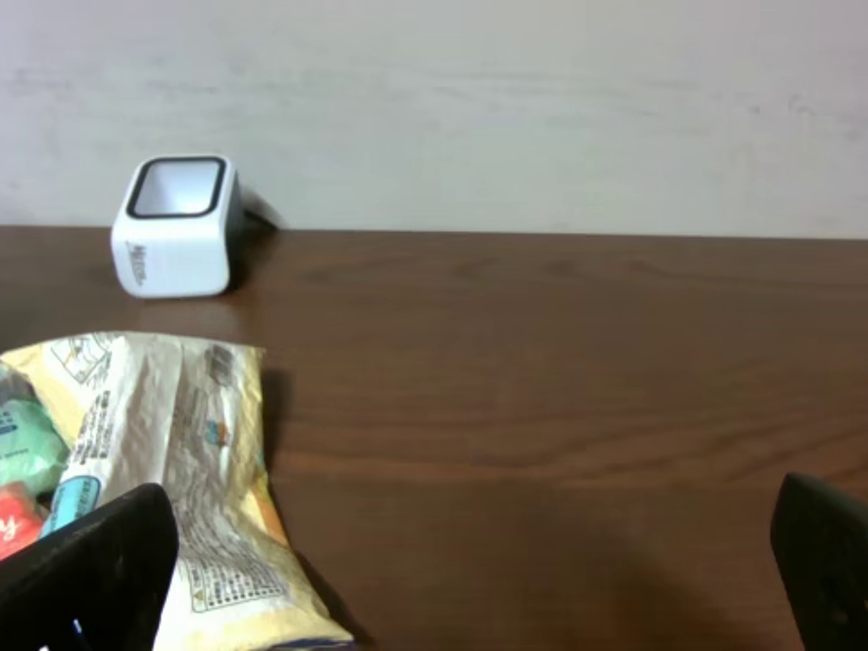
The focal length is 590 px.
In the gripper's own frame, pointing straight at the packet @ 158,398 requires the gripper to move down.
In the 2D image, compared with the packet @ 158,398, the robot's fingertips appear lower.
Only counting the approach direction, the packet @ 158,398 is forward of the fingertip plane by 15.6 centimetres.
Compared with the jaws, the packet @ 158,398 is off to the left.
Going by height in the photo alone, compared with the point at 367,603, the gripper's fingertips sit higher.
